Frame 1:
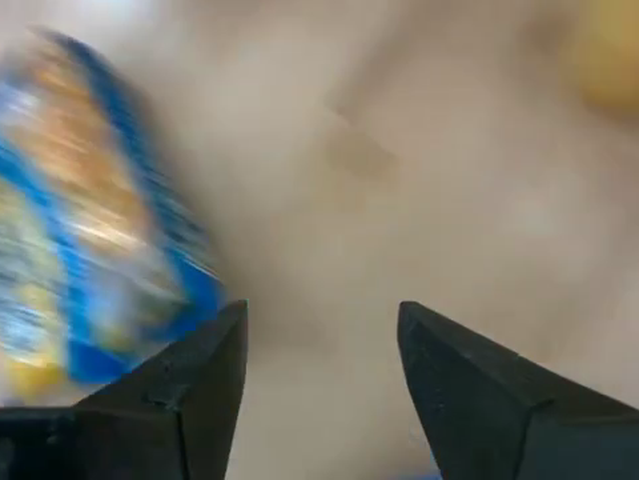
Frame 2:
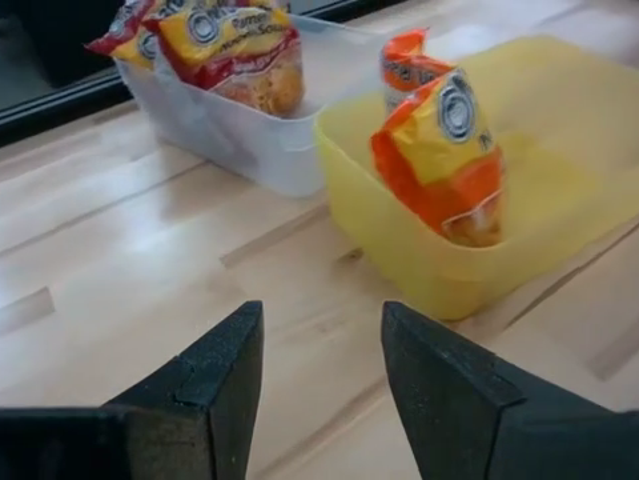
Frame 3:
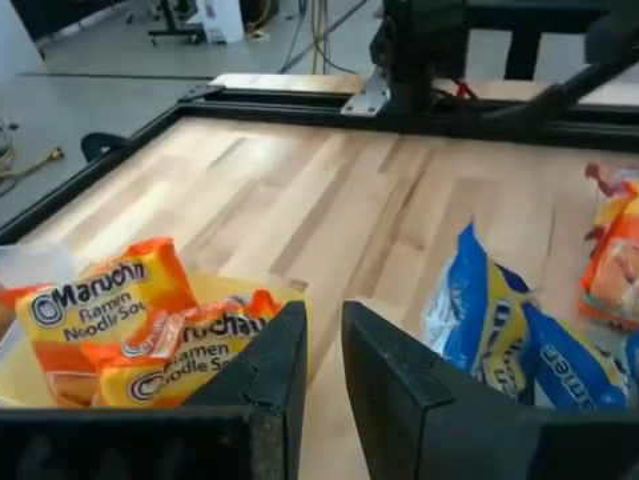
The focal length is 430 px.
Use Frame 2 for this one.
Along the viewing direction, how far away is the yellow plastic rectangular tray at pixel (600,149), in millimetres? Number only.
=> 295
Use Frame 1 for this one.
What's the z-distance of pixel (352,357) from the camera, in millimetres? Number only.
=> 172
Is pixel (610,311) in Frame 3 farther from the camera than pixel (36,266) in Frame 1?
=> yep
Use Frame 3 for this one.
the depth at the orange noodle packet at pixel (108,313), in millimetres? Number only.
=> 270
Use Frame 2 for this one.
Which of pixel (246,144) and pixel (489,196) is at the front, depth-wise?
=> pixel (489,196)
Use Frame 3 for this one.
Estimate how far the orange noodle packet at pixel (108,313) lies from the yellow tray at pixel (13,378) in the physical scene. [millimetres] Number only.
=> 74
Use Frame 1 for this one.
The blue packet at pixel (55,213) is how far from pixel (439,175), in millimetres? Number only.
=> 153
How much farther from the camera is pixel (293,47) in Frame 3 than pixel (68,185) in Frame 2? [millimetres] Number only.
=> 3235
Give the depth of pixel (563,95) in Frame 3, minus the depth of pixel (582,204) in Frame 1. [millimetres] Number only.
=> 307
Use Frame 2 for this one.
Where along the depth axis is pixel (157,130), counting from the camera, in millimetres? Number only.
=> 345
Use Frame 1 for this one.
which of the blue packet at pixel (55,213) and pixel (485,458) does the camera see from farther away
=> blue packet at pixel (55,213)
